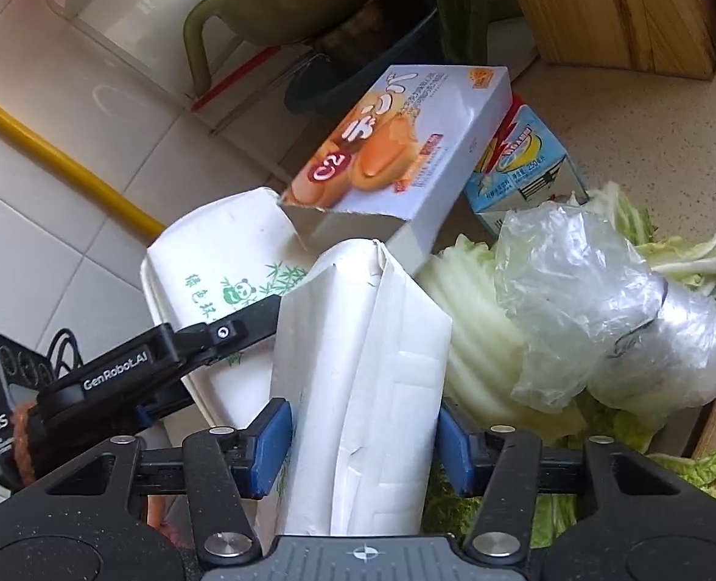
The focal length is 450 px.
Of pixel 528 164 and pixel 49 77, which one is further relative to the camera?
pixel 49 77

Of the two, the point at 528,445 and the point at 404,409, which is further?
the point at 404,409

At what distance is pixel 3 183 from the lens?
331mm

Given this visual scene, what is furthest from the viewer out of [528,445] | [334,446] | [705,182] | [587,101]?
[587,101]

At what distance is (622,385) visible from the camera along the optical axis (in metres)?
0.119

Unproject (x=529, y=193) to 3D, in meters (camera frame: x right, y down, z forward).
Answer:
(0.091, -0.052, 0.228)

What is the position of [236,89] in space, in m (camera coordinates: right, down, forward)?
(-0.119, -0.197, 0.407)

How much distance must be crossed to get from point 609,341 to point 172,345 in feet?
0.523

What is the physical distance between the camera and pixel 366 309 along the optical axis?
121 mm

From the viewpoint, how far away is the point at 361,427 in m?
0.110

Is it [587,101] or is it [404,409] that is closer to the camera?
[404,409]

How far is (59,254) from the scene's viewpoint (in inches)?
15.01

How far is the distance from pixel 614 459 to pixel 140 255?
1.484 feet

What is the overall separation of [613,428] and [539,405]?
4.6 cm

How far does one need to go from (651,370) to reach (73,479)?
145mm

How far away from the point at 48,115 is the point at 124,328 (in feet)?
0.769

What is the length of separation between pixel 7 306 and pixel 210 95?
29.1cm

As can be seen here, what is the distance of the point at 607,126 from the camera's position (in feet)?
0.813

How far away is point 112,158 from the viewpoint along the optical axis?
39.0 cm

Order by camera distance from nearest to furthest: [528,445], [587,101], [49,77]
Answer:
[528,445] → [587,101] → [49,77]

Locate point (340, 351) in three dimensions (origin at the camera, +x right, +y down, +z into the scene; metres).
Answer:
(-0.004, 0.016, 0.117)

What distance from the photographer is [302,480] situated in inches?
4.24

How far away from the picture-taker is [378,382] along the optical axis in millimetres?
115
